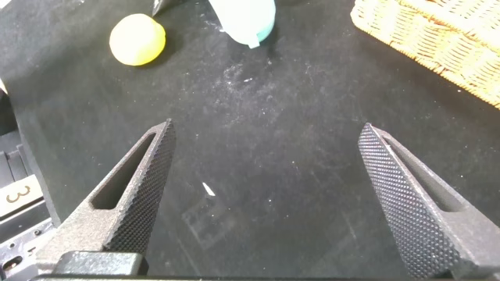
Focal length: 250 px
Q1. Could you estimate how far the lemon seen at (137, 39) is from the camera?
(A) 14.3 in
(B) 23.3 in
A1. (A) 14.3 in

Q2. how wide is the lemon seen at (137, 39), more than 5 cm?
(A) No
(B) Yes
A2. (B) Yes

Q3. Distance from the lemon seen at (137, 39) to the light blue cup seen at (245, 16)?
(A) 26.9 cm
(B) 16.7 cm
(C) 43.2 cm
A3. (B) 16.7 cm

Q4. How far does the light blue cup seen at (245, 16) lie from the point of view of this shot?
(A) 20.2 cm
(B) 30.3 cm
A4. (B) 30.3 cm

